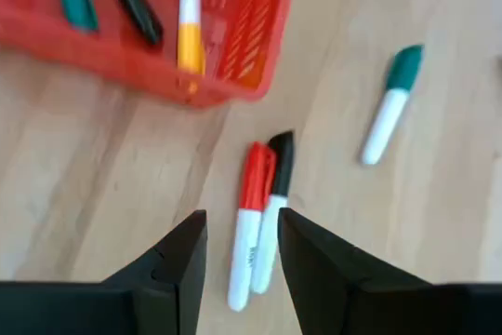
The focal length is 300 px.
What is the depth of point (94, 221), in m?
0.150
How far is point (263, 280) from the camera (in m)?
0.158
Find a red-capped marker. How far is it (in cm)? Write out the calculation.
Location: (259, 168)
Opposite edges: (237, 311), (263, 145)
Span in pixels = sqrt((263 - 237)^2 + (311 - 145)^2) = 168 px
Physical span ≈ 8.8 cm
Distance from the camera = focal length * physical span / span in pixels = 300 * 8.8 / 168 = 15.7 cm
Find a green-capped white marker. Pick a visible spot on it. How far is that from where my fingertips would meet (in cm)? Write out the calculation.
Where the fingertips would meet: at (240, 219), depth ≈ 10.9 cm
Green-capped white marker: at (408, 59), depth ≈ 19.1 cm
Forward = object depth - fingertip depth = 19.1 - 10.9 = 8.2 cm
Right of the fingertips ≈ 11.6 cm
Down from the fingertips ≈ -8.9 cm
Total distance = sqrt(forward^2 + right^2 + down^2) = sqrt(8.2^2 + 11.6^2 + (-8.9)^2) = 16.8 cm
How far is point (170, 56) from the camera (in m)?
0.168
